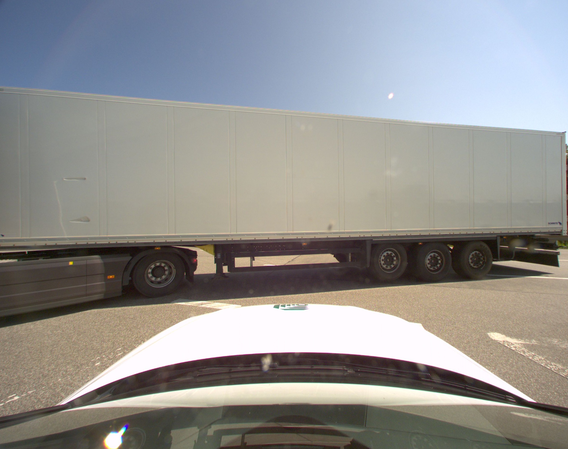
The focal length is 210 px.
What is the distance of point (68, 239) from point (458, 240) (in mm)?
9378

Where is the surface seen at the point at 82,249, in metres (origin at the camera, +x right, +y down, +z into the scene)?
(-5.52, 0.70, 5.71)

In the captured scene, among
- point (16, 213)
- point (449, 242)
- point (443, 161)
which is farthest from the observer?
point (449, 242)

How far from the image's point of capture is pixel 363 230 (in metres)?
5.13

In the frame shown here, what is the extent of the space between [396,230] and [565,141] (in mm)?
5883

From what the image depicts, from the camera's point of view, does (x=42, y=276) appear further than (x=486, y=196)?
No

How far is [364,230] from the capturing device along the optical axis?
5061mm

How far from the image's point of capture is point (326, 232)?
4924 millimetres

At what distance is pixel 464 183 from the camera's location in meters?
5.56

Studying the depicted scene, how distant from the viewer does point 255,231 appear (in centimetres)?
496

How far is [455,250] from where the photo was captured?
231 inches

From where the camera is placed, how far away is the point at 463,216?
557 centimetres

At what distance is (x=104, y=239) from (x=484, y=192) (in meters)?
9.10

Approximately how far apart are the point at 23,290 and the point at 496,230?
10324 millimetres

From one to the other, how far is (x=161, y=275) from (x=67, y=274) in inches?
58.8

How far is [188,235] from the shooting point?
4429 mm

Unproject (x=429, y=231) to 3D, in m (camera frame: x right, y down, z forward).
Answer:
(3.59, 0.21, 5.37)

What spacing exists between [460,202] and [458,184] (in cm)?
47

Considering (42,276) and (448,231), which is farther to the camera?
(448,231)

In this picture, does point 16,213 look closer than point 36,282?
No

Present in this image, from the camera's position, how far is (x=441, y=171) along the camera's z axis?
5.47 meters

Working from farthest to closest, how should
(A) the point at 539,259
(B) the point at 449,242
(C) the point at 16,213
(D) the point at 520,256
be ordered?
(D) the point at 520,256 → (A) the point at 539,259 → (B) the point at 449,242 → (C) the point at 16,213

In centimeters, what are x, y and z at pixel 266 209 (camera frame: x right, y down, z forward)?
(-51, -31, 495)
